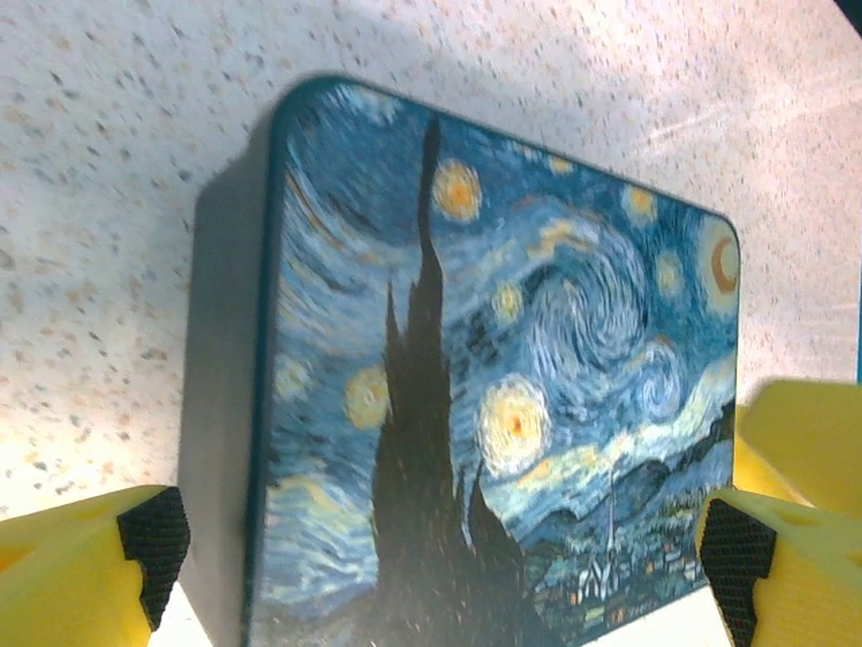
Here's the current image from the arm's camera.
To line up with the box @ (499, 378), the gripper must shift right.
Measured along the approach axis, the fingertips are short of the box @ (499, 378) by 3 centimeters.
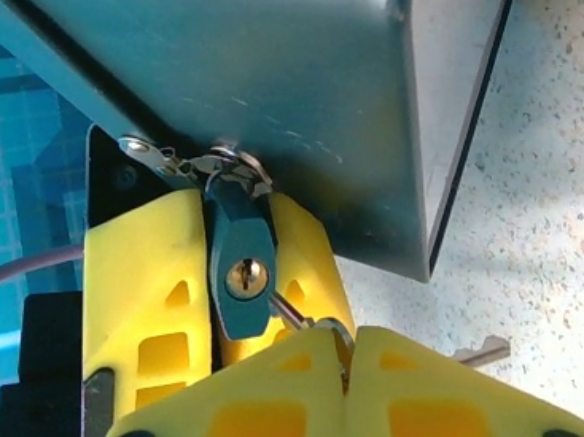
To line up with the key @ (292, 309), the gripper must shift left.
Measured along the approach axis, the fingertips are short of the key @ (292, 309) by 3 centimeters.
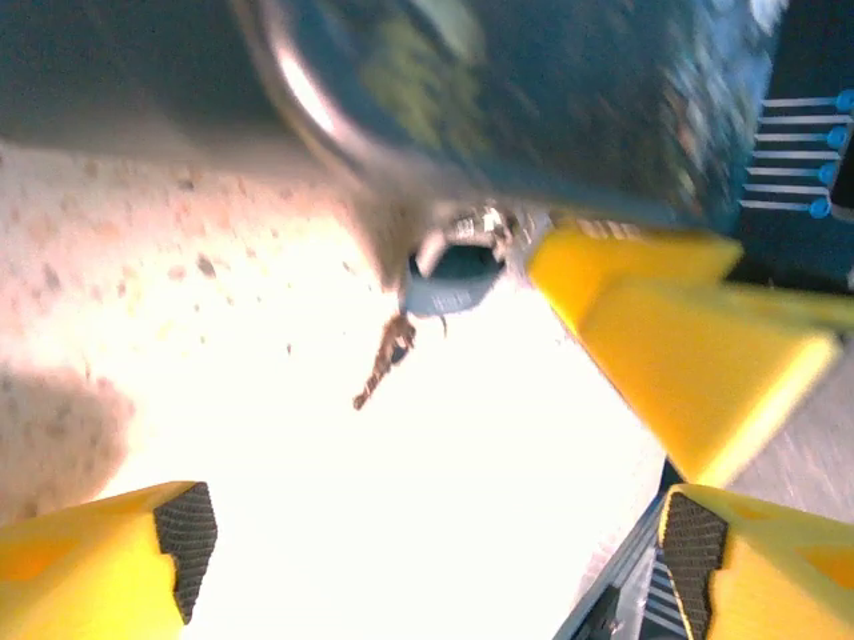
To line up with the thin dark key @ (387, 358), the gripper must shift left.
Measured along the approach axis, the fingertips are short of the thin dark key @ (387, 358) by 7 centimeters.
